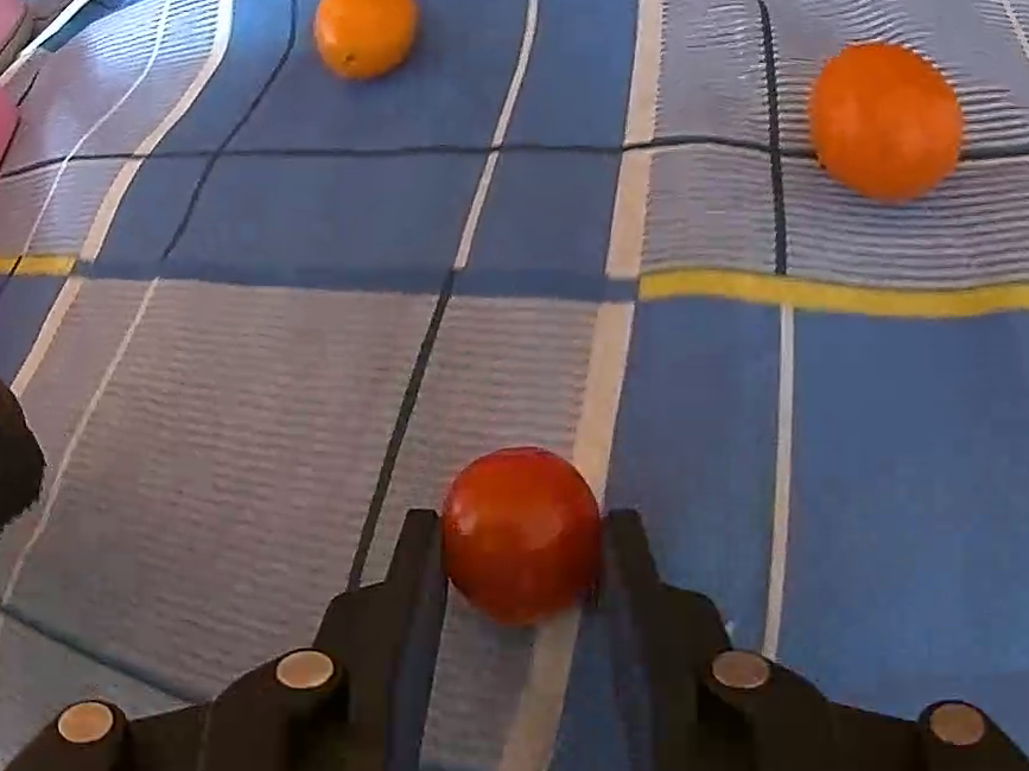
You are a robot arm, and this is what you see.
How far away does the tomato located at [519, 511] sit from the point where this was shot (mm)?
Approximately 111 mm.
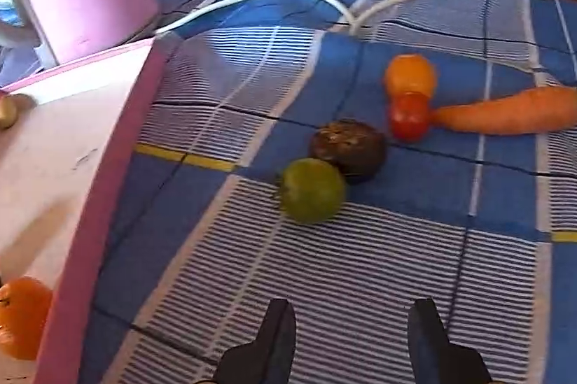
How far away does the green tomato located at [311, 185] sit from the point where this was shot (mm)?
Approximately 201 mm.
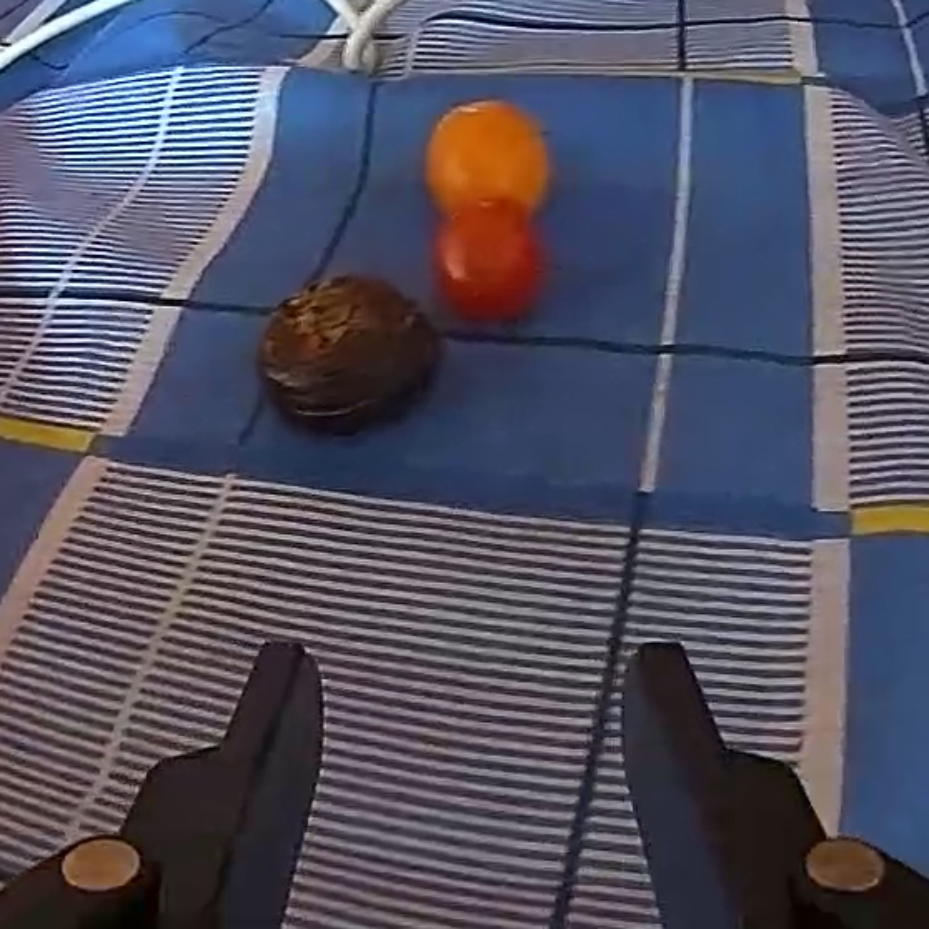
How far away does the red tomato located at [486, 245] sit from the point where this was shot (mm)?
Approximately 246 mm.
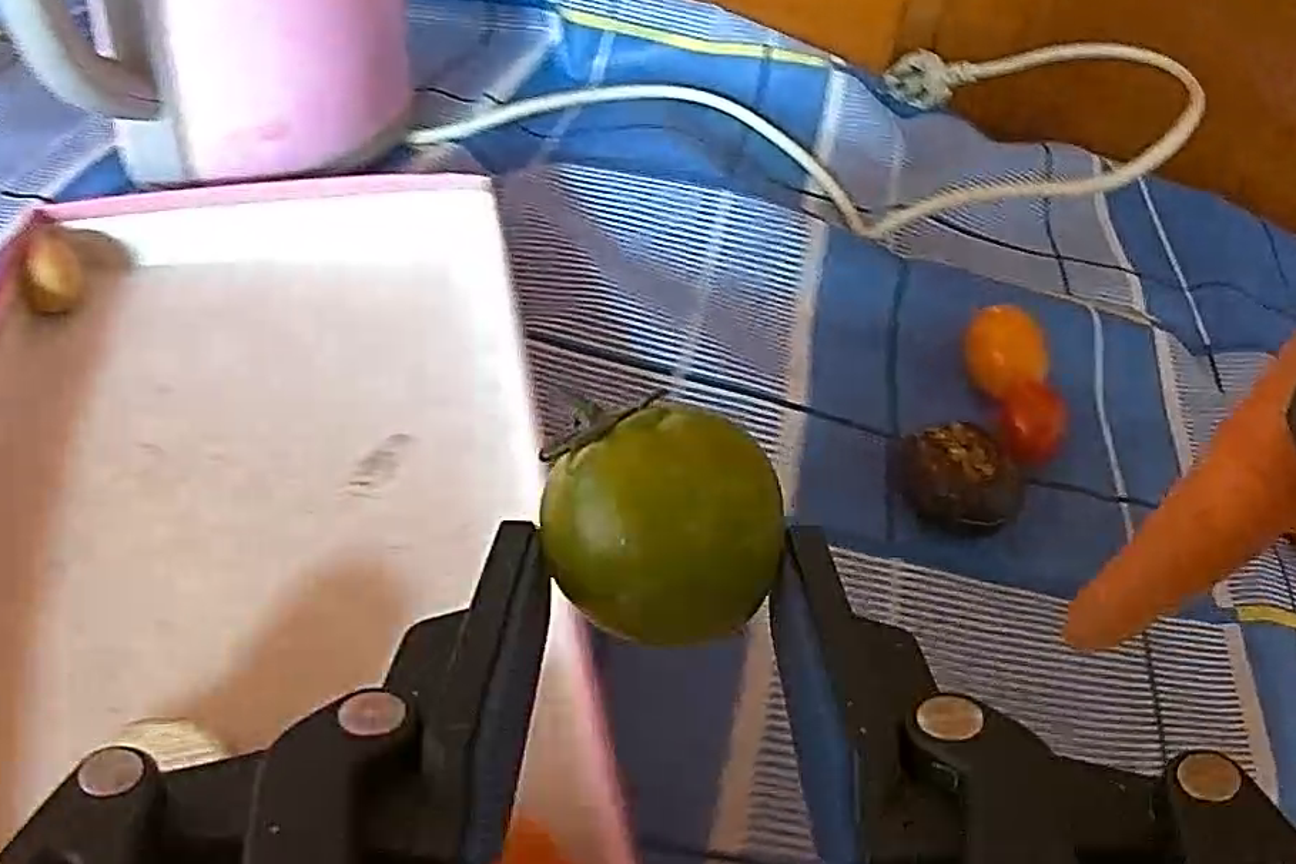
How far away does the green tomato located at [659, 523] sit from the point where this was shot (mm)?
Approximately 103 mm.
